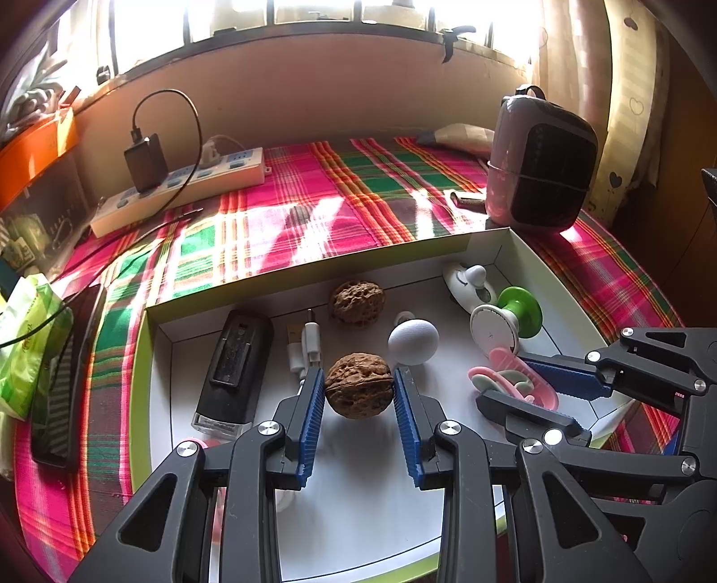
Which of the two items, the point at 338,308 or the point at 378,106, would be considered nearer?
the point at 338,308

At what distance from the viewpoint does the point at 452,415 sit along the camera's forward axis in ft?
0.407

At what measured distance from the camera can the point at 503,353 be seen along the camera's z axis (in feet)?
0.417

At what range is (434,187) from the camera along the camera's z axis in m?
0.283

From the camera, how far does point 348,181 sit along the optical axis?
282 mm

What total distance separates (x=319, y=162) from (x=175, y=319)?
275mm

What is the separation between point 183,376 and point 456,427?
141mm

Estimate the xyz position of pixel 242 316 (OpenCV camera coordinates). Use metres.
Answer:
(-0.060, 0.006, 0.135)

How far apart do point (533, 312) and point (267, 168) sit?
324 mm

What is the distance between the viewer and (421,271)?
171 mm

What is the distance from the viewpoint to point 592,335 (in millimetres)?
118

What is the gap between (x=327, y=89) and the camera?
1.133ft

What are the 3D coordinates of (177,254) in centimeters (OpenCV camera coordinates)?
(-15.7, -4.4, 20.1)

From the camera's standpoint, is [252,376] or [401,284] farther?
[401,284]

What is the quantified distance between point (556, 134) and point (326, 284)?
0.724ft

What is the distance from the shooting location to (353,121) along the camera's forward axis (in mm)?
398

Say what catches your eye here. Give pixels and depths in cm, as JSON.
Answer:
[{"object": "white-and-green spool-like gadget", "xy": [507, 316], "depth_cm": 12.4}, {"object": "power strip", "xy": [212, 176], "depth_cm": 25.4}, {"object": "white USB plug", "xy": [305, 345], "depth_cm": 13.2}, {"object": "white rounded toy", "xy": [466, 283], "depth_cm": 15.0}, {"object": "small heater", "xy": [542, 175], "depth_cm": 17.7}, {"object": "black stapler-like block", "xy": [233, 363], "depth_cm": 11.6}]
